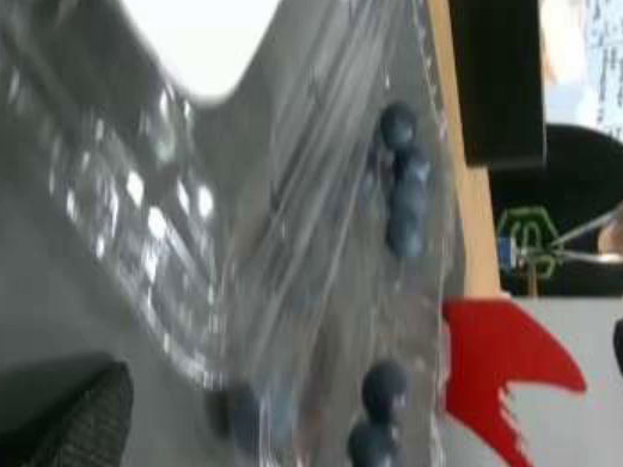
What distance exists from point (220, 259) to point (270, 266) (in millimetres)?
28

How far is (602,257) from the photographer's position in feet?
6.169

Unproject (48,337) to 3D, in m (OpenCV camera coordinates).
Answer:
(-0.048, 0.014, 0.106)

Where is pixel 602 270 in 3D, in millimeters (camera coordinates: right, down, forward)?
(956, 92, 1895)

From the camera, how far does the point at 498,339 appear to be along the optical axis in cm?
39.4

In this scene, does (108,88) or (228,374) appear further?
(228,374)

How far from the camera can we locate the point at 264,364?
0.175 metres

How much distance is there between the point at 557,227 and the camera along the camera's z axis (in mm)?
1902

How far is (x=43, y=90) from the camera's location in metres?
0.109

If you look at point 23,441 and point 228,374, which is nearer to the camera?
point 23,441

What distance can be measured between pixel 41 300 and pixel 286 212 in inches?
3.98

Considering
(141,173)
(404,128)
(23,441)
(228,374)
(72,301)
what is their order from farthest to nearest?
(404,128), (228,374), (141,173), (72,301), (23,441)

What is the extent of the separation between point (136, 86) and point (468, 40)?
48.0 cm

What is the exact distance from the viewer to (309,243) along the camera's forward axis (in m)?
0.210

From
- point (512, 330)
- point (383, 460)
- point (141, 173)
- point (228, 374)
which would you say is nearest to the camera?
point (141, 173)

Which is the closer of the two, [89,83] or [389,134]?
[89,83]

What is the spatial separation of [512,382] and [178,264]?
0.289m

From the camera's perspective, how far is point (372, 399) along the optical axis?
20.9cm

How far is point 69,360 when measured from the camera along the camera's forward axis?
11.0cm

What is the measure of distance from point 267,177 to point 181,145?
0.043 m

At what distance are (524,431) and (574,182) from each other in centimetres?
165.2

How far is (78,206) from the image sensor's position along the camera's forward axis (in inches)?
4.51

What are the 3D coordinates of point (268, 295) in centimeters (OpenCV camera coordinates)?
(-1.3, 1.5, 18.1)
